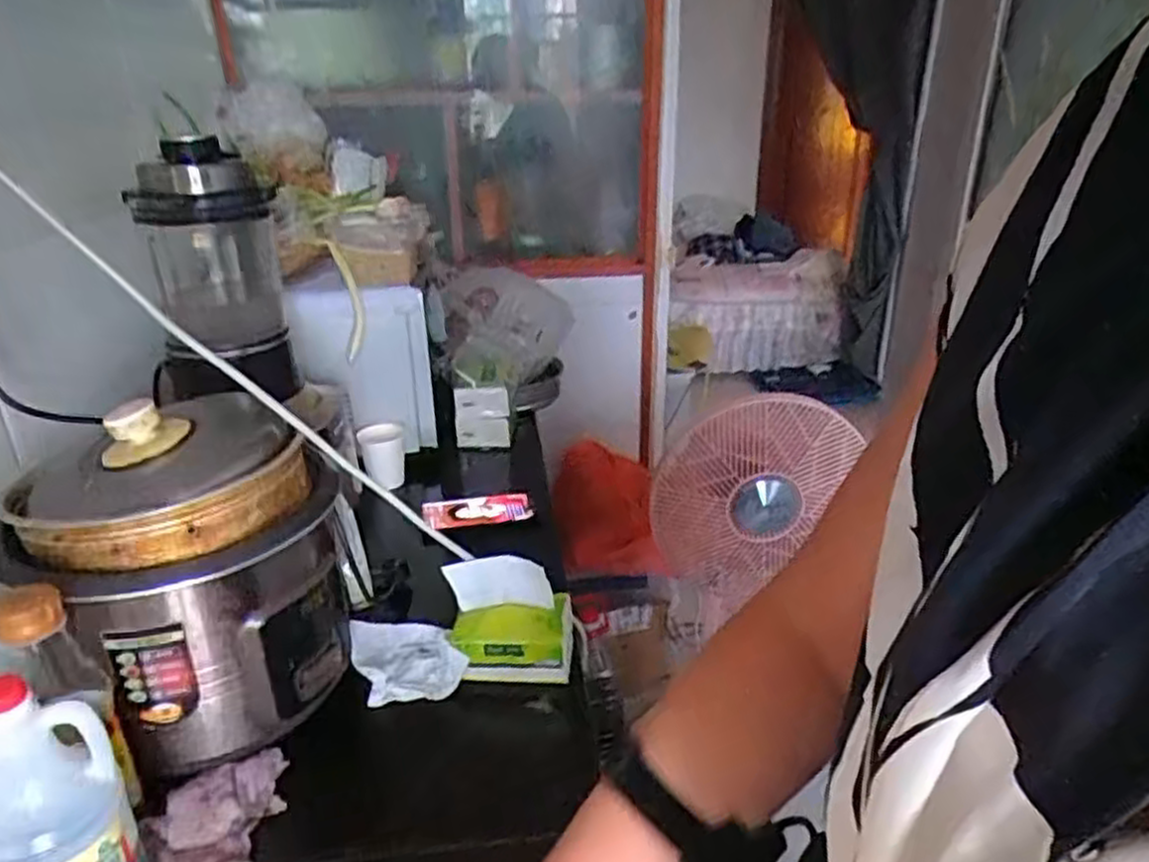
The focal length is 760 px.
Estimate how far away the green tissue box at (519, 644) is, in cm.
78.6
